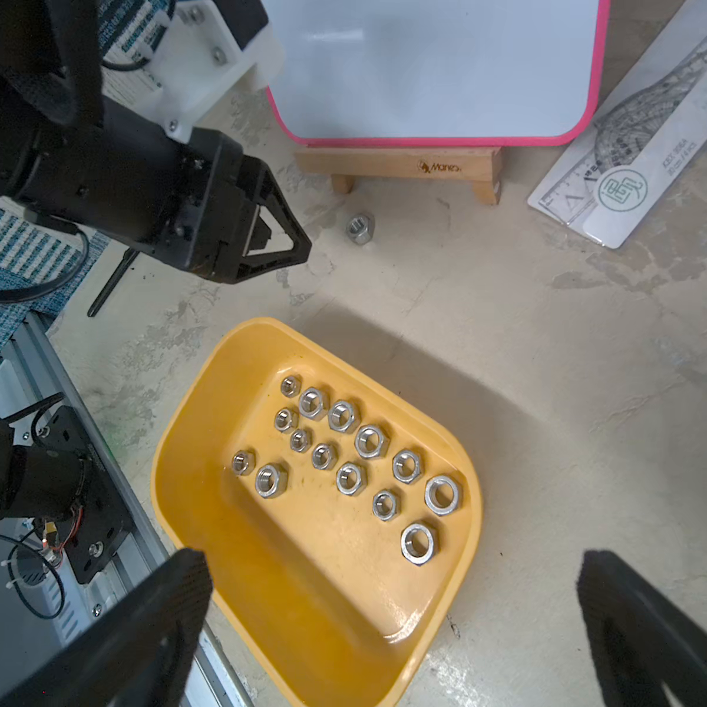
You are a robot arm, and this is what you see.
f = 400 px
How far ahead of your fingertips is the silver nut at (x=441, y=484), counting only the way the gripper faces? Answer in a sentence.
In the gripper's forward direction, the gap from the tips to the silver nut at (x=441, y=484) measures 15.4 centimeters.
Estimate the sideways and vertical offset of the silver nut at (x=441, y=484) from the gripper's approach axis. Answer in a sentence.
The in-plane displacement from the gripper axis to the silver nut at (x=441, y=484) amounts to 3.3 centimeters to the right and 12.0 centimeters down.
